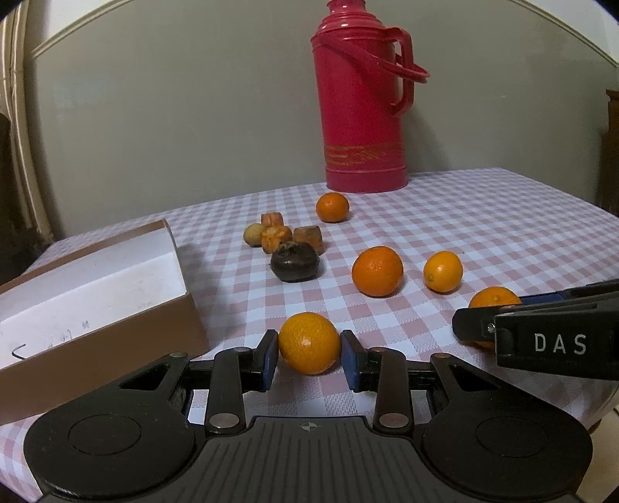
### What's the camera depth reading for the box near (128, 333)?
14.5cm.

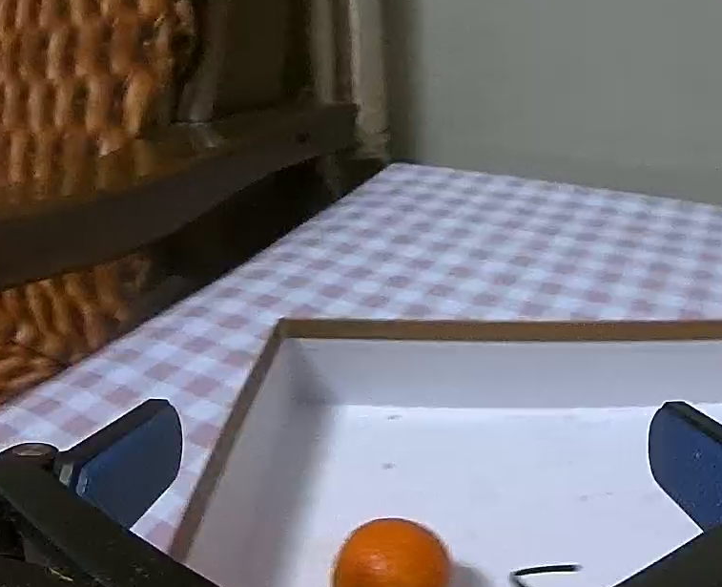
### What's the camera depth reading for the spot at pixel (687, 365)?
29.4cm.

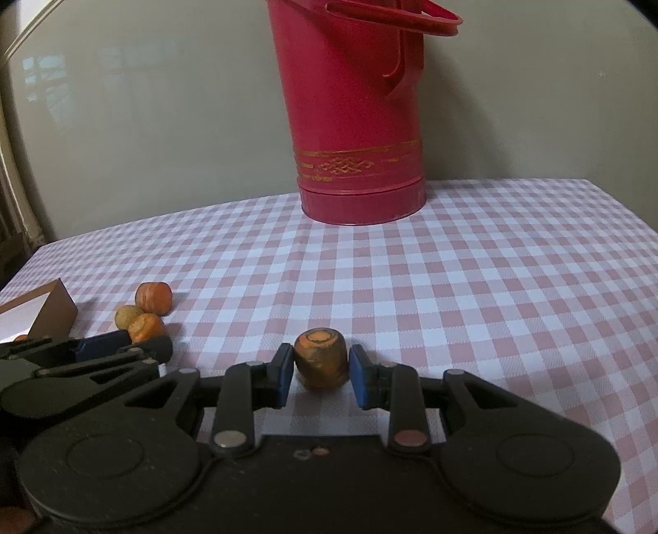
### What's the camera depth reading for the spot at pixel (382, 244)?
27.6cm.

